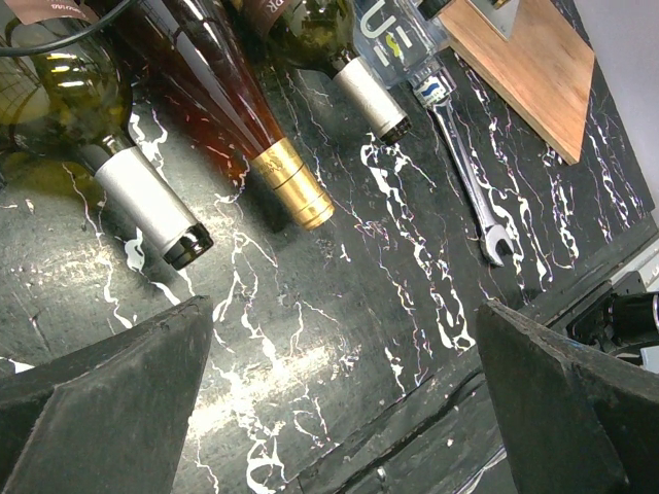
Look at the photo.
Seen from the camera, the spot at 184,344 lies at a depth of 12.6 cm.
Weighing the spot at 33,238 against the spot at 304,349 for camera distance, the nearer is the spot at 33,238.
The spot at 33,238 lies at a distance from the spot at 184,344 of about 19.6 cm.
Of the spot at 402,358 and the spot at 622,366, the one nearer the lens is the spot at 622,366.
